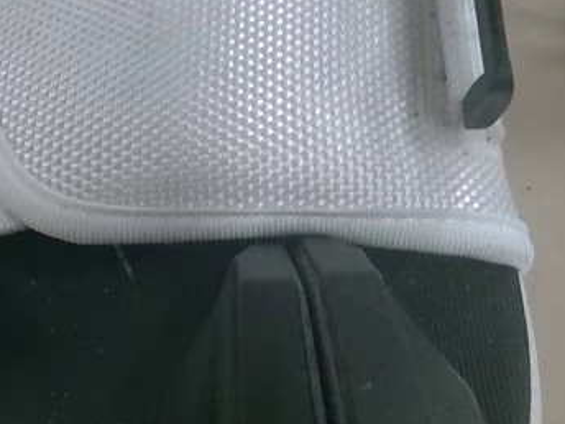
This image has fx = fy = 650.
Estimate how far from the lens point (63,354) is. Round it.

10 centimeters.

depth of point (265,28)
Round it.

10 centimeters.

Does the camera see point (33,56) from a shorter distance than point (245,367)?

No.

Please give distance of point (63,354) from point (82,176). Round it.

3 centimeters.

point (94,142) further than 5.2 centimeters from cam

Yes.

